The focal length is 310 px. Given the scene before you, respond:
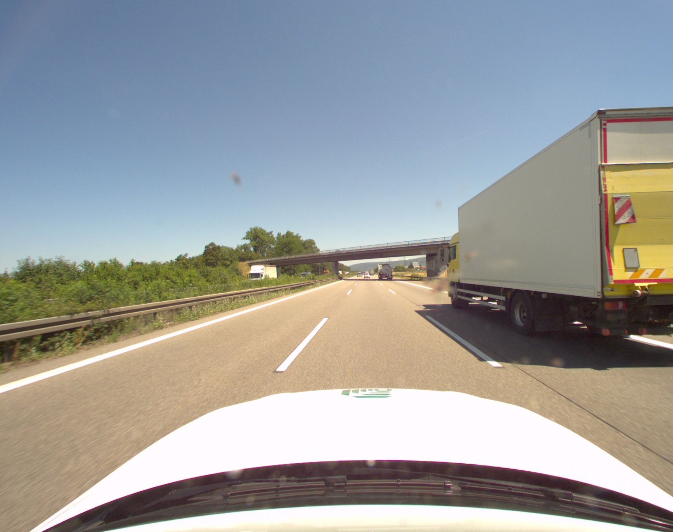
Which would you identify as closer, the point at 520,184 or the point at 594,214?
the point at 594,214

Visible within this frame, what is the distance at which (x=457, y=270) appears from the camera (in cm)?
1245

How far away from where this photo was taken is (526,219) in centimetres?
668

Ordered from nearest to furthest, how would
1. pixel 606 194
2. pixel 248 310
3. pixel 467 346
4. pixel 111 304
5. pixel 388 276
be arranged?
1. pixel 606 194
2. pixel 467 346
3. pixel 111 304
4. pixel 248 310
5. pixel 388 276

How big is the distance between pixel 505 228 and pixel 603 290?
3542 mm

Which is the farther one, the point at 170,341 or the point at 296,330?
the point at 296,330

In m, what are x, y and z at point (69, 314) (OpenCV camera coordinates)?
(-5.74, 1.04, 7.29)

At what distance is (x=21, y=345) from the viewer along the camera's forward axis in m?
6.46

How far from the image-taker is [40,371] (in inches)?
216

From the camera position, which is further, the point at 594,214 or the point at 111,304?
the point at 111,304

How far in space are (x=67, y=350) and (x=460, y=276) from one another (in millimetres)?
11629

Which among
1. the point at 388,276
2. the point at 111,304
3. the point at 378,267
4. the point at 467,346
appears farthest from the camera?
the point at 378,267

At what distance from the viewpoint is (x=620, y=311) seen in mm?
4562

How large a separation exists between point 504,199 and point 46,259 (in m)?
46.4

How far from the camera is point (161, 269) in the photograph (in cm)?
5133

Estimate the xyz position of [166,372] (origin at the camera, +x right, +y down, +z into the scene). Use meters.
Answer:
(-2.65, 1.67, 5.17)

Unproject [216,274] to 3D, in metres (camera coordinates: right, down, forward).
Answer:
(-26.90, 1.90, 73.90)

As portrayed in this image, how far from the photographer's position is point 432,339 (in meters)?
6.88

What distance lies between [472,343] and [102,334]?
865cm

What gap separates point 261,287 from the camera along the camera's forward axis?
22872mm

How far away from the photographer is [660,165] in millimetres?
3537

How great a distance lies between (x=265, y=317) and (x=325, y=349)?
5465 millimetres

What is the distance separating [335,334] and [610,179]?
241 inches
